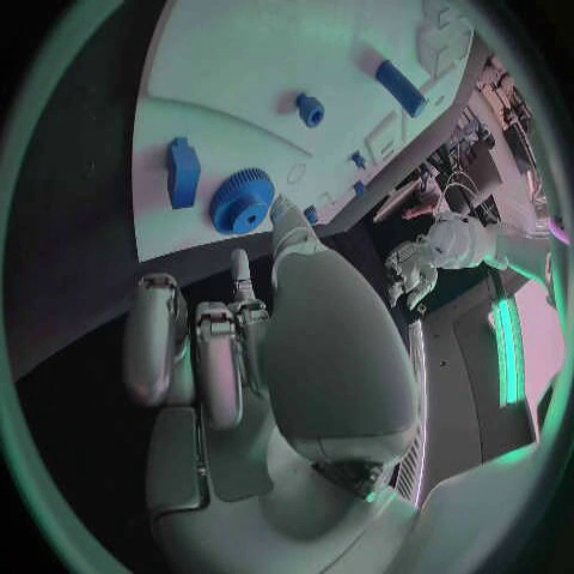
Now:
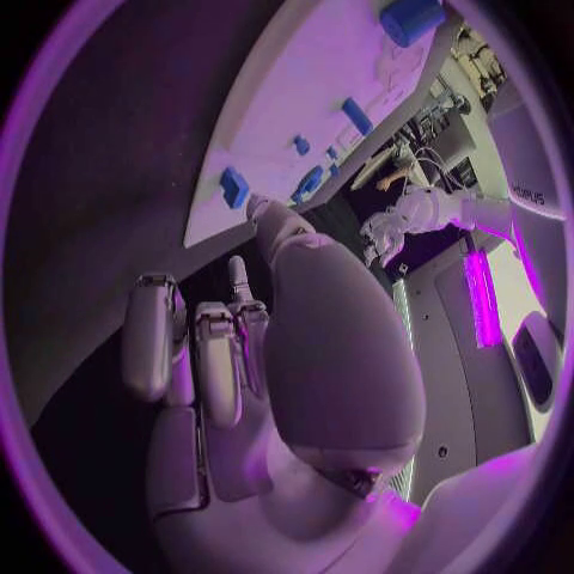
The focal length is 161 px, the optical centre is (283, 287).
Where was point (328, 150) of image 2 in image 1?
[354, 155]
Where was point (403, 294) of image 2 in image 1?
[420, 336]
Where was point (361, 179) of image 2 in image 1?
[384, 213]
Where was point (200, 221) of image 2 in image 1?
[162, 223]
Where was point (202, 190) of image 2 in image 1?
[151, 173]
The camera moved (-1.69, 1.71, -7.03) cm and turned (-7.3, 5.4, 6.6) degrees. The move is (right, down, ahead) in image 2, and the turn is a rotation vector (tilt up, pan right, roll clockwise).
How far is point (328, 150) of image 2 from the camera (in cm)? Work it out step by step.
Same point in image 1: (354, 155)
Lens distortion: too large to triangulate
Estimated depth ≈ 23.2 cm
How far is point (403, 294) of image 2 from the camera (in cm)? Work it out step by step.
Same point in image 1: (420, 336)
Lens distortion: too large to triangulate
Estimated depth ≈ 210.4 cm
